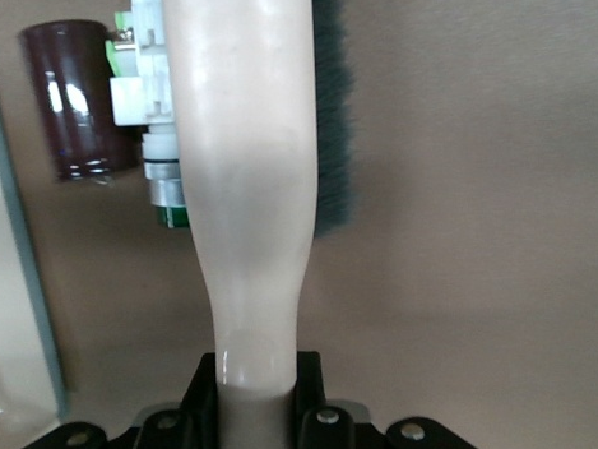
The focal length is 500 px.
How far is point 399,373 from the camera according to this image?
193 millimetres

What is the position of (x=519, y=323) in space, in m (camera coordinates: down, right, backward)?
(0.036, 0.080, -0.181)

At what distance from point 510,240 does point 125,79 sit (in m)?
0.14

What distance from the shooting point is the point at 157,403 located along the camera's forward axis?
21.2 centimetres

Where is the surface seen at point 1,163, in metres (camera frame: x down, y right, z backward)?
(-0.024, -0.118, -0.193)

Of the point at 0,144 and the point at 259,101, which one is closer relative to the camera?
the point at 259,101

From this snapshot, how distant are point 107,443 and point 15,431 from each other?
0.14 meters

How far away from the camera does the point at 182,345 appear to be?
0.20 m

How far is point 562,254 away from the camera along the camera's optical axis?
0.17 m

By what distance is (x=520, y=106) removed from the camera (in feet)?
0.53

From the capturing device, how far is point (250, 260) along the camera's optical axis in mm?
137

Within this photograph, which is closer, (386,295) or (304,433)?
(304,433)

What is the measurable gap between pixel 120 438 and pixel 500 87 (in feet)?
0.50

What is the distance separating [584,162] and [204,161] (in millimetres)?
125

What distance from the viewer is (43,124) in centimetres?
16.3

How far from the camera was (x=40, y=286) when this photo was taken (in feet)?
0.68

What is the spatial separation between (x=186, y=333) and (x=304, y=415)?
91 mm

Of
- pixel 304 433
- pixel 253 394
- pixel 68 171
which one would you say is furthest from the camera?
pixel 68 171

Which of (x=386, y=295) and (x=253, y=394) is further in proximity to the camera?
(x=386, y=295)

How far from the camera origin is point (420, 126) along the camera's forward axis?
16.9cm

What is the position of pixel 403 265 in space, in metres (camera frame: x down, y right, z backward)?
(0.015, 0.038, -0.182)

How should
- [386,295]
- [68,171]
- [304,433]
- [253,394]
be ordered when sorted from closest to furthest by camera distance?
1. [304,433]
2. [253,394]
3. [68,171]
4. [386,295]

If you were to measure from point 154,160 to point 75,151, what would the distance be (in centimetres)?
2.8
